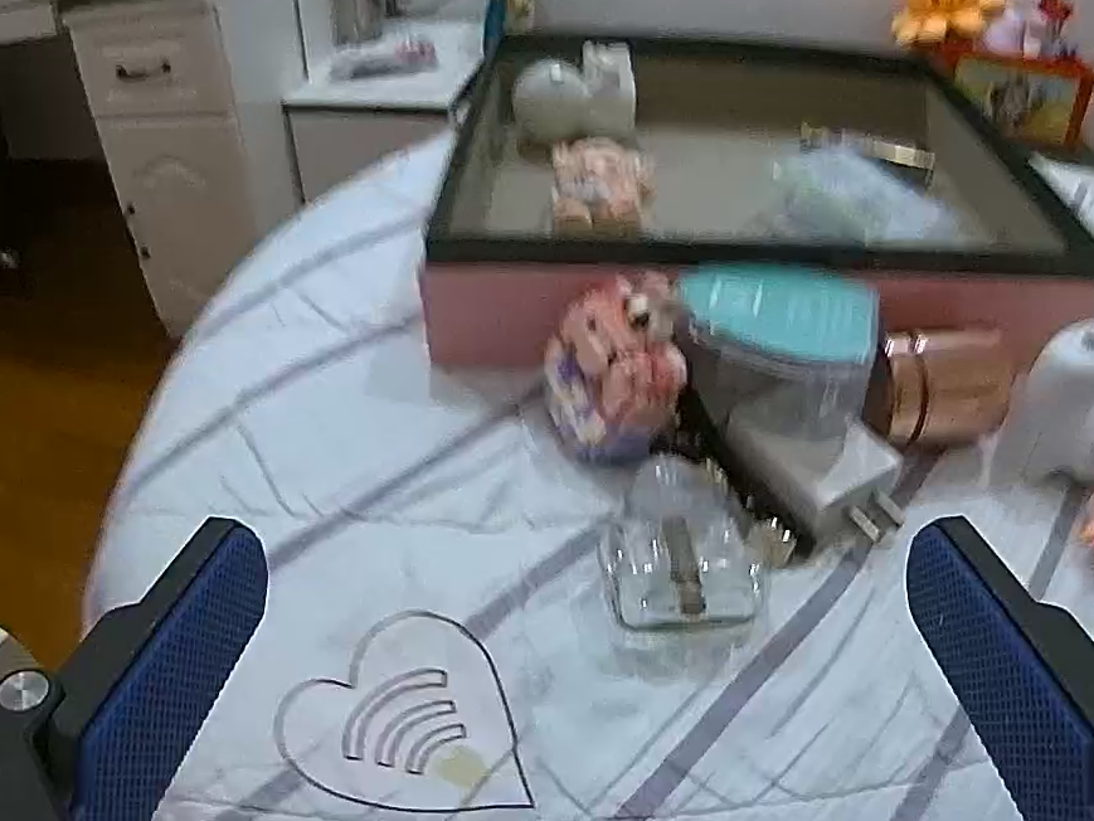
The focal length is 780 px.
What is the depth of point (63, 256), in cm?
157.4
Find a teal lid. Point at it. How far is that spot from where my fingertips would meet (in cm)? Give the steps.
Where the fingertips would meet: pixel (578, 501), depth ≈ 13.1 cm
Teal lid: pixel (797, 315), depth ≈ 24.1 cm
Ahead = object depth − fingertip depth = 24.1 − 13.1 = 11.0 cm
Right of the fingertips ≈ 7.0 cm
Down from the fingertips ≈ -3.0 cm
Total distance = √(ahead² + right² + down²) = √(11.0² + 7.0² + (-3.0)²) = 13.4 cm
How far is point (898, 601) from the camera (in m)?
0.21
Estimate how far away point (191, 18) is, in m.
0.96
